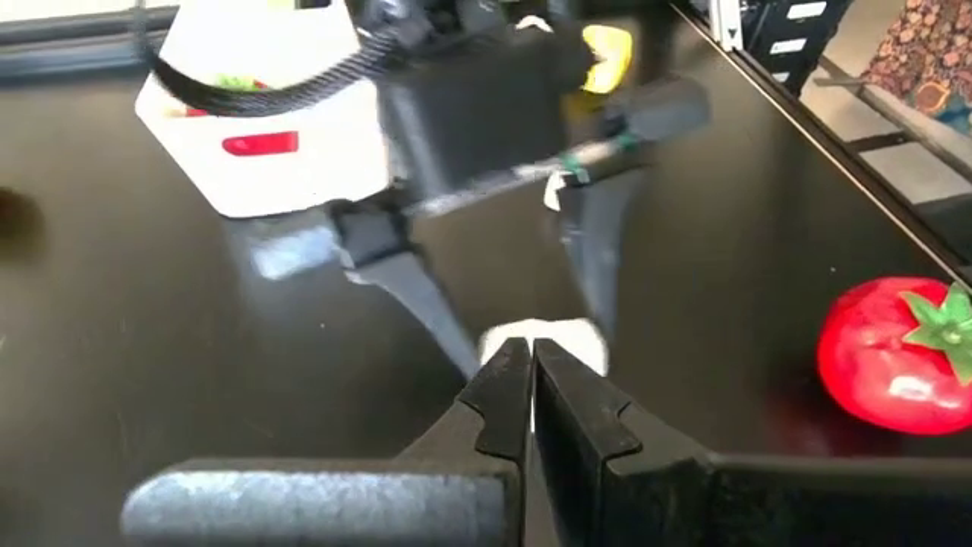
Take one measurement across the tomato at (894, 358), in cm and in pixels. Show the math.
Real size ≈ 6.7 cm
Opposite edges: (894, 278), (894, 429)
Size in pixels = 429 − 278 = 151 px
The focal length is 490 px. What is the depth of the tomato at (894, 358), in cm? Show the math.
Depth = focal length × real size / size in pixels = 490 × 6.7 / 151 = 21.7 cm
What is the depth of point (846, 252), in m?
0.312
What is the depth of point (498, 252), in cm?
31.0
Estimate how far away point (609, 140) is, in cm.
18.5
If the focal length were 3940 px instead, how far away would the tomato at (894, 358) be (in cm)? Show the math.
Depth = focal length × real size / size in pixels = 3940 × 6.7 / 151 = 174.8 cm
